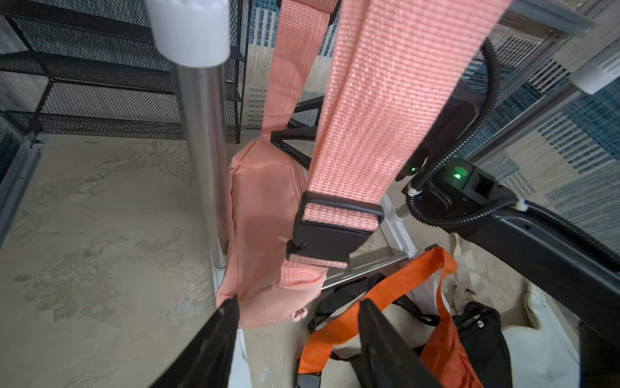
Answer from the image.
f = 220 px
Question: what side of the strap located at <399, 283> is the gripper on, horizontally speaking, in this image?
a: left
b: right
Answer: a: left

Question: is the orange bag located at <444, 356> sitting to the left of the fingers?
a: No
b: Yes
Answer: a: No

Question: Is the strap located at <399, 283> down or up from the orange bag located at <444, 356> as it appears in the image?
a: up
b: down
Answer: a: up

